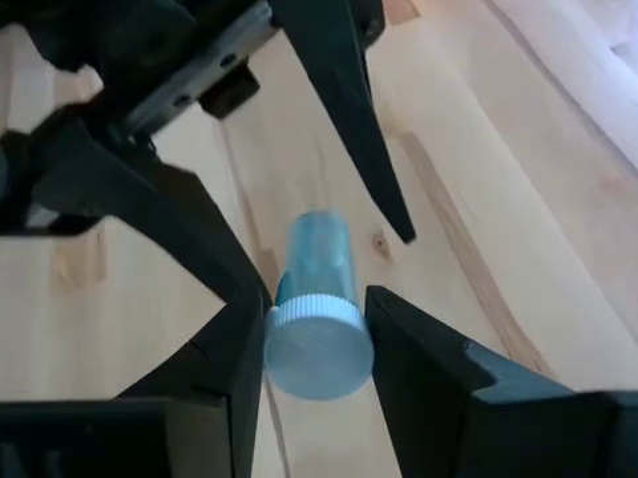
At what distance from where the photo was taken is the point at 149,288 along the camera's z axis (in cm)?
26.3

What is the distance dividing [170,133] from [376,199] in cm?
24.4

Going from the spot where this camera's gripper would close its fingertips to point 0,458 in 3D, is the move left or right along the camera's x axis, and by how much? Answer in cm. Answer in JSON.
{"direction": "left", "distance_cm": 2.8}

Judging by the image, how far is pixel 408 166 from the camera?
0.270 metres

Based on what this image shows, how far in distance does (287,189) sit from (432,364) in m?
0.217

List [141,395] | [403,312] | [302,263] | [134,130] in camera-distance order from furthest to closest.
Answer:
[134,130] → [302,263] → [403,312] → [141,395]

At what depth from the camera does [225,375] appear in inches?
2.54

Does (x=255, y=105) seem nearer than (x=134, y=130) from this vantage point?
No

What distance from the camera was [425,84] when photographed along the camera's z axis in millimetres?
295

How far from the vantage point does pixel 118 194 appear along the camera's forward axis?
12.4cm

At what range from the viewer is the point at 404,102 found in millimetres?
291

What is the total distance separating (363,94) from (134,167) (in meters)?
0.069

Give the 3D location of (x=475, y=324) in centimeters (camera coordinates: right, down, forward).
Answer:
(7.8, 4.3, 22.5)

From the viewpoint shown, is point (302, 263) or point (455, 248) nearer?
point (302, 263)

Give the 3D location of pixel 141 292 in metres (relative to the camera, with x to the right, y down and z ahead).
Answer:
(-0.110, 0.033, 0.262)

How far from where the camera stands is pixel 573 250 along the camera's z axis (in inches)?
9.21

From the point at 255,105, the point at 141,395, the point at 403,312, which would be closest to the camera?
the point at 141,395

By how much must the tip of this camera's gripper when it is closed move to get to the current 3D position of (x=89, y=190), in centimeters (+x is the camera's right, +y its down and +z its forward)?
(-6.9, -3.2, 1.3)

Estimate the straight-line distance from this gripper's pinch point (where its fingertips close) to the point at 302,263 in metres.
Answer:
0.015

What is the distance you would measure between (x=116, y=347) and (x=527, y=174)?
0.259 m

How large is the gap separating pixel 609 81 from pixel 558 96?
30 millimetres

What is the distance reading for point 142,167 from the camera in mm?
130

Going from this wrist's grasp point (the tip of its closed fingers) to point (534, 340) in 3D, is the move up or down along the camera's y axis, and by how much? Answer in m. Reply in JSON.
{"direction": "down", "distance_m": 0.032}

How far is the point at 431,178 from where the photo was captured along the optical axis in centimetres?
26.4

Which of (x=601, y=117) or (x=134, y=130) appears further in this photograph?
(x=601, y=117)

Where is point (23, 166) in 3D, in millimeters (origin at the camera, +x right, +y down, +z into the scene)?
(-90, -22, 125)

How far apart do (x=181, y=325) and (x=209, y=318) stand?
0.018 m
